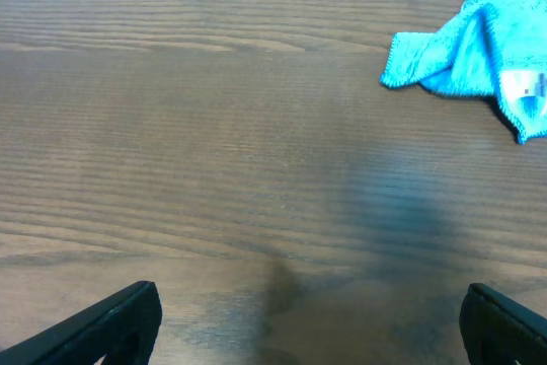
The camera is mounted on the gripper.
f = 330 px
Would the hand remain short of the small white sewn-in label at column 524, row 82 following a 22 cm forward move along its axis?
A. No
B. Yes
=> A
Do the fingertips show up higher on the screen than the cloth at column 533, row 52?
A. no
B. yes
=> A
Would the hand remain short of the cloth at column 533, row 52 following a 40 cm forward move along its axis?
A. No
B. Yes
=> A
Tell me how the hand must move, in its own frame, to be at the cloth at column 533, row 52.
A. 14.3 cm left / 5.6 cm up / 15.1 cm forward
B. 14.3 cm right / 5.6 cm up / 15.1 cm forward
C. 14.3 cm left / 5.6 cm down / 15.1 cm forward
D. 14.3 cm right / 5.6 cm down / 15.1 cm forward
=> B
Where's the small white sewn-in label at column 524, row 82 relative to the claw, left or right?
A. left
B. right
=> B
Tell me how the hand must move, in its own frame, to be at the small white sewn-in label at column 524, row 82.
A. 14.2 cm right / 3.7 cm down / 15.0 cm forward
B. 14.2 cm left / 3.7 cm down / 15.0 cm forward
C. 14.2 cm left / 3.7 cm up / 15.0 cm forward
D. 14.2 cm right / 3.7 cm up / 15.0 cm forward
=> D
